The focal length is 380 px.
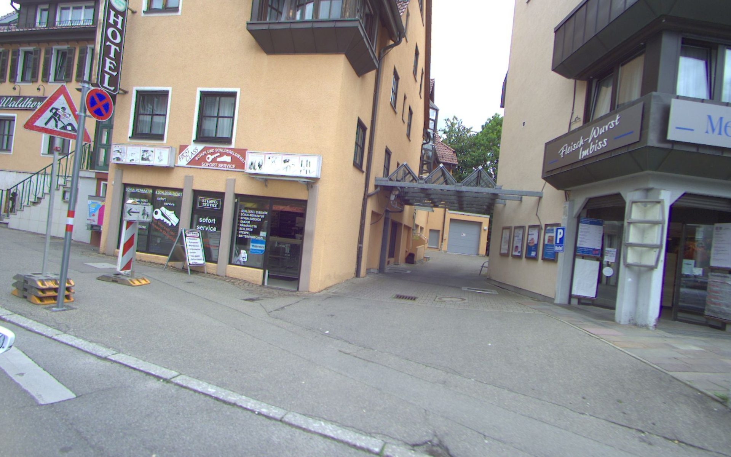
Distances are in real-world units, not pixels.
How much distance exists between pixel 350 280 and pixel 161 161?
584 centimetres

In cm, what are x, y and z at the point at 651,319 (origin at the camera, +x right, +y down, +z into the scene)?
(507, 138, 669)

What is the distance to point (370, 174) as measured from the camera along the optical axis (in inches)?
459

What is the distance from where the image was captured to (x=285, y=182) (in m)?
9.07

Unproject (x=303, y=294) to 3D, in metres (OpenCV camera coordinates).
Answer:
(-1.43, 1.20, 8.38)

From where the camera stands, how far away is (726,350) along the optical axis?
568 cm

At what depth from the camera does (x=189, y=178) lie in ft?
31.7

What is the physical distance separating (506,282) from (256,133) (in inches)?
355

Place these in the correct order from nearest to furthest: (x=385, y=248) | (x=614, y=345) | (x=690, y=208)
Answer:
(x=614, y=345), (x=690, y=208), (x=385, y=248)

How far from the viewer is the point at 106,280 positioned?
7.07m

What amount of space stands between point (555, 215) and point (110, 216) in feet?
39.8

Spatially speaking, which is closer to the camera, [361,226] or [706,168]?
[706,168]

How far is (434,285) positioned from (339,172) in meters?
4.63

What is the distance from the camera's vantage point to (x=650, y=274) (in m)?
6.78

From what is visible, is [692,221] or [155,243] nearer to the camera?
[692,221]

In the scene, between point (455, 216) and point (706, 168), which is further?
point (455, 216)

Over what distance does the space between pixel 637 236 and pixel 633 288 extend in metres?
0.93

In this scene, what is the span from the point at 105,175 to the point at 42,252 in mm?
3314

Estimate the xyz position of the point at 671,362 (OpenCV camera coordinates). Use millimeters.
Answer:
(4030, 1576, 4969)

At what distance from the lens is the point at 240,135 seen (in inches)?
369

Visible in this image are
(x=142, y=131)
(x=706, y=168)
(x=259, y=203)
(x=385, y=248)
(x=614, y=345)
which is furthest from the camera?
(x=385, y=248)

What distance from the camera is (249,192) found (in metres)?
9.30

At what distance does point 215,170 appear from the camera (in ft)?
31.3
